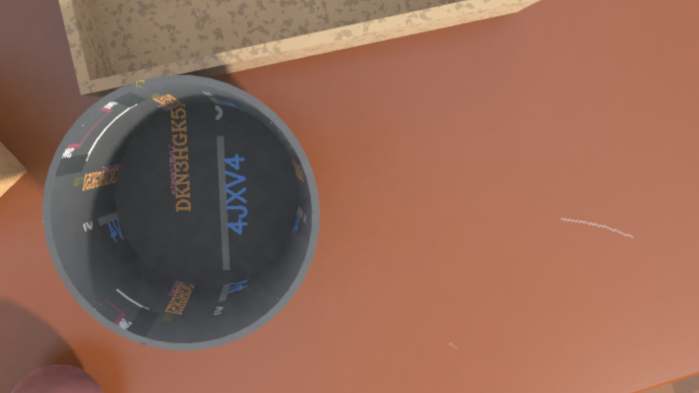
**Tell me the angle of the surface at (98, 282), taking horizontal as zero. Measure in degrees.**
86°.

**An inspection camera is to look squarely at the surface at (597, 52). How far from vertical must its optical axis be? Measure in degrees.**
0°.

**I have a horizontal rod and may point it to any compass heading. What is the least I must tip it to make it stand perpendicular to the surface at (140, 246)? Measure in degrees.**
89°.

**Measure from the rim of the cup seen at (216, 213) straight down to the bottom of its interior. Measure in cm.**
6.6 cm.

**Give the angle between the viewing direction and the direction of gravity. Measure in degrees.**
6°.

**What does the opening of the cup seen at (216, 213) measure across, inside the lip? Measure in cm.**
8.6 cm.

